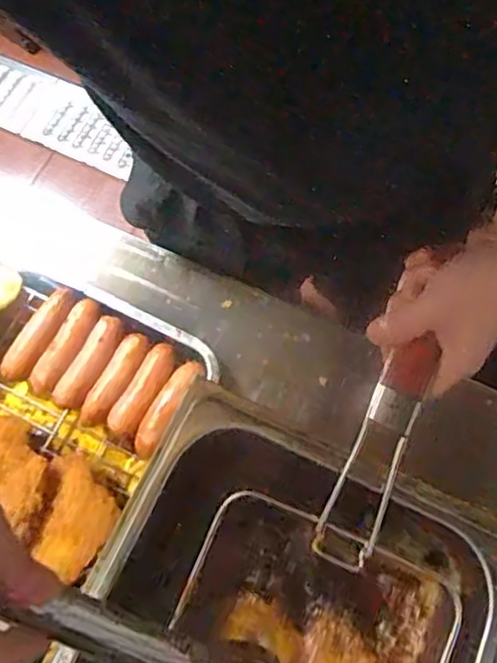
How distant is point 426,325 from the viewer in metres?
0.460

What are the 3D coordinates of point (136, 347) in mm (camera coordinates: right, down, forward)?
(-107, 9, 656)

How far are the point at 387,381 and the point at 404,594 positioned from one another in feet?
0.559

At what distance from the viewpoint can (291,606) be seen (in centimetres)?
53.3

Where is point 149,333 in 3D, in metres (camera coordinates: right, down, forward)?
(-0.097, -0.004, 0.662)

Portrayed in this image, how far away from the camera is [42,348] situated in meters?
0.665

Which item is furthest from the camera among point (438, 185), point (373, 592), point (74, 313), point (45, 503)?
point (74, 313)

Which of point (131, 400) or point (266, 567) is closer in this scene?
point (266, 567)

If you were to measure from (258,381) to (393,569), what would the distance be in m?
0.223

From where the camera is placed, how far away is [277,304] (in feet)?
2.280

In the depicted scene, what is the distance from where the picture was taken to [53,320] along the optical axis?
2.191 ft

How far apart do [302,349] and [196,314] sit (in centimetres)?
12.2

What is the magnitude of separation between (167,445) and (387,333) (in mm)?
184

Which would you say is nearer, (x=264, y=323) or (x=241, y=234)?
(x=241, y=234)

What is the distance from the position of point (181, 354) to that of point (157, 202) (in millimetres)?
151

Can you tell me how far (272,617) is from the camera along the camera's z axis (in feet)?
1.737

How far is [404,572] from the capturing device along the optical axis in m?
0.531

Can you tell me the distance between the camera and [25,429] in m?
0.638

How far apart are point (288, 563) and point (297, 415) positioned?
155 millimetres

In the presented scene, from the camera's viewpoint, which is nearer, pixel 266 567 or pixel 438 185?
pixel 438 185

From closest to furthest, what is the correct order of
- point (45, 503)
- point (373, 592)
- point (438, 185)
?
point (438, 185) < point (373, 592) < point (45, 503)

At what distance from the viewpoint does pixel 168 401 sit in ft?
2.084

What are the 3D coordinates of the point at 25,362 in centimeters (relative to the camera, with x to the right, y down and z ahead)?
(-21.2, 2.2, 66.2)
